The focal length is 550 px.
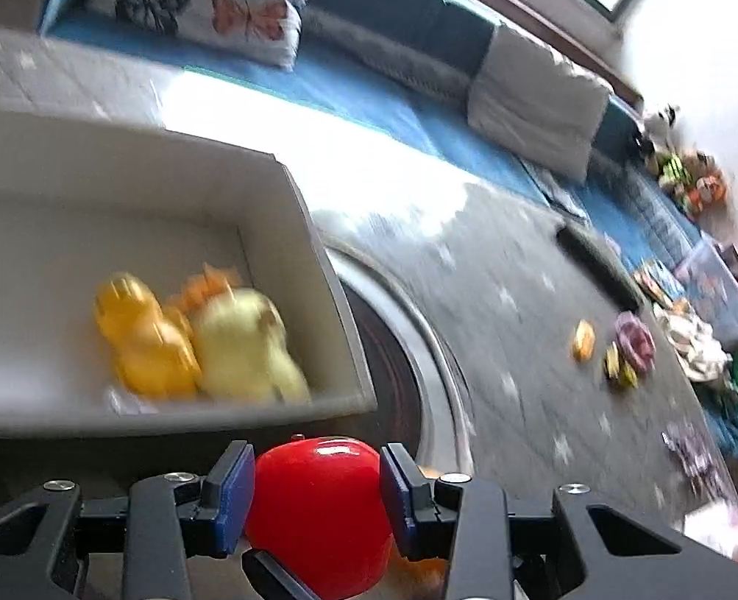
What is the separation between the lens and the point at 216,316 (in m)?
0.26

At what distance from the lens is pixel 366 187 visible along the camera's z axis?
51.9 cm

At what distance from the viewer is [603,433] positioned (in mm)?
461

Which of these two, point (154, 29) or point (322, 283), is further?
point (154, 29)

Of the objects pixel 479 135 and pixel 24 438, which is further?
pixel 479 135

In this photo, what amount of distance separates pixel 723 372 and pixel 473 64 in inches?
54.20

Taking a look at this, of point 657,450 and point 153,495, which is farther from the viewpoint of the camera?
point 657,450

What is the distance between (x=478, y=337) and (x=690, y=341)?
4.437 ft

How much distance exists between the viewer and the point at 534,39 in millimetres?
1840

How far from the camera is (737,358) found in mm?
1641

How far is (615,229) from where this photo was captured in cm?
196.7

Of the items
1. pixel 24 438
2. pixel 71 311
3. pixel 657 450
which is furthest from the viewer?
pixel 657 450

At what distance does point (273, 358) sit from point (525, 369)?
0.885 feet

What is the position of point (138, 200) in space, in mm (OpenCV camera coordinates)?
(-149, -66, 331)

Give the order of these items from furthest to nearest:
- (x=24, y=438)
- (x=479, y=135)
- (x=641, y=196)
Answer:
1. (x=641, y=196)
2. (x=479, y=135)
3. (x=24, y=438)

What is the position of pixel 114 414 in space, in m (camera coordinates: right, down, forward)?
(-0.091, 0.041, 0.178)

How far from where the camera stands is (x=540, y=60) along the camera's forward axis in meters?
1.83

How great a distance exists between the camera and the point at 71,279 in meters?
0.28

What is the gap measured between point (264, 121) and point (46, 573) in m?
0.50

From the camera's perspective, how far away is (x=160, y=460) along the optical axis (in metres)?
0.22

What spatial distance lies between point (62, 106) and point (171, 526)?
1.366ft

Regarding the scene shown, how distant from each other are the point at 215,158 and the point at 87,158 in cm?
8.2

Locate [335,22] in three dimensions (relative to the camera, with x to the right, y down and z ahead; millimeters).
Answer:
(-94, -927, 1659)
